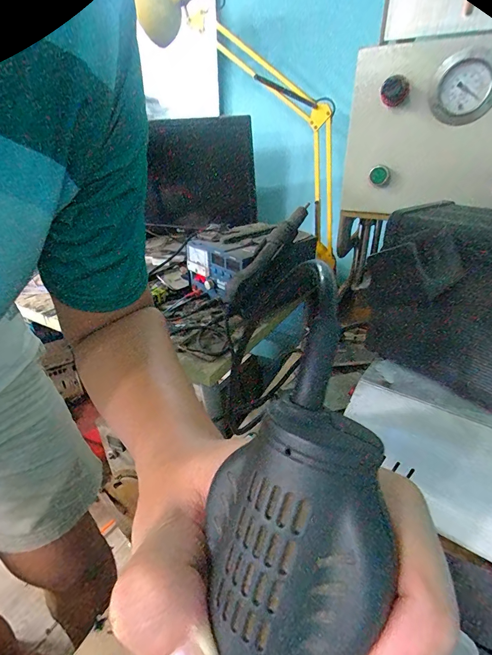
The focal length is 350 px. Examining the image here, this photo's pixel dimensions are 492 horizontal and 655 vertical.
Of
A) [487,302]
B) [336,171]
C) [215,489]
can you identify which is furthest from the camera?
[336,171]

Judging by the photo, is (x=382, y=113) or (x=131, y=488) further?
(x=131, y=488)

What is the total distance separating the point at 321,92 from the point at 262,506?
0.929 m

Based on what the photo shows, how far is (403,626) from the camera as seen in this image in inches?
3.02

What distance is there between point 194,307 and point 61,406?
1.120 ft

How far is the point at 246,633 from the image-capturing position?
0.084 m

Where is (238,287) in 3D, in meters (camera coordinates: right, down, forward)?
(-0.015, -0.076, 0.662)

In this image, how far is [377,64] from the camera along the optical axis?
507mm

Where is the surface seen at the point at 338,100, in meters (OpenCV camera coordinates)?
(0.195, -0.477, 0.725)

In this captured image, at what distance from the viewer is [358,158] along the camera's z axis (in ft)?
1.829

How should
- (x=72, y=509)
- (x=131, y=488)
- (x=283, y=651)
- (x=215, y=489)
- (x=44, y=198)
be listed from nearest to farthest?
1. (x=283, y=651)
2. (x=215, y=489)
3. (x=44, y=198)
4. (x=72, y=509)
5. (x=131, y=488)

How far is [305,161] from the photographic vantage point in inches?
37.52

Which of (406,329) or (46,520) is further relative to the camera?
(406,329)

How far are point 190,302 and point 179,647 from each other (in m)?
0.714

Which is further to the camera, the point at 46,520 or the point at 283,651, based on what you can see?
the point at 46,520

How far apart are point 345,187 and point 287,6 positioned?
0.608 m

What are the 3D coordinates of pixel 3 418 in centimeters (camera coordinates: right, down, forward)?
(-31.1, 11.6, 44.3)

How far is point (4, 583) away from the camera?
99.1 cm

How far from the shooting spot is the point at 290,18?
0.831 m

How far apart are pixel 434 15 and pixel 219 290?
52.8 cm

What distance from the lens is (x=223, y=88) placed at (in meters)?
1.021

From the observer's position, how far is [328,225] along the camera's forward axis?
0.878 m
